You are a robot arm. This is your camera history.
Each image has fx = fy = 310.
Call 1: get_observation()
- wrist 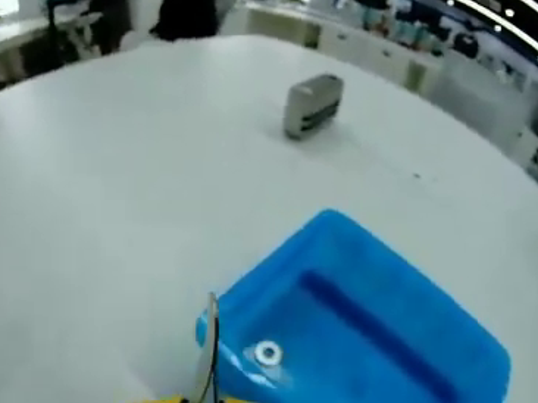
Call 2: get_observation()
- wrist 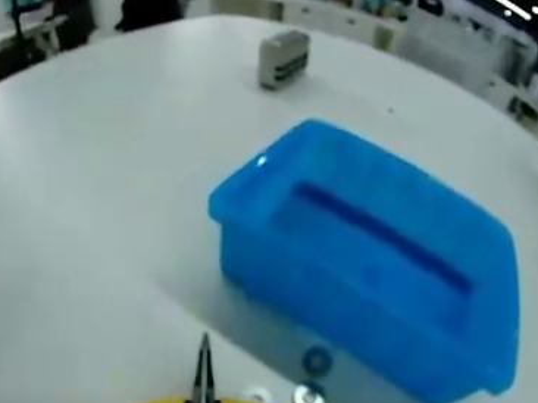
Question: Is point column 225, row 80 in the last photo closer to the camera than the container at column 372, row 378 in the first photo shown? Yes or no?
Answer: No.

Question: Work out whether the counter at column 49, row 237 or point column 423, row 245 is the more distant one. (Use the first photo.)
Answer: point column 423, row 245

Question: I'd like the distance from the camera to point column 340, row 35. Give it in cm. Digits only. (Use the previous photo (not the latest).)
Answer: 217.4

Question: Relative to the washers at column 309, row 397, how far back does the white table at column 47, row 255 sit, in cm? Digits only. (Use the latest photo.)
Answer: 3.4

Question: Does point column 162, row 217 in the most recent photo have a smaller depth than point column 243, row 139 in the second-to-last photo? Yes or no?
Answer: Yes.

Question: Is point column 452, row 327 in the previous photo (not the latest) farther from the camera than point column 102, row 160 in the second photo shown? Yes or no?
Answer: No.

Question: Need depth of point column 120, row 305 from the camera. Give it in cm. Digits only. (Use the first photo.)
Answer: 17.2

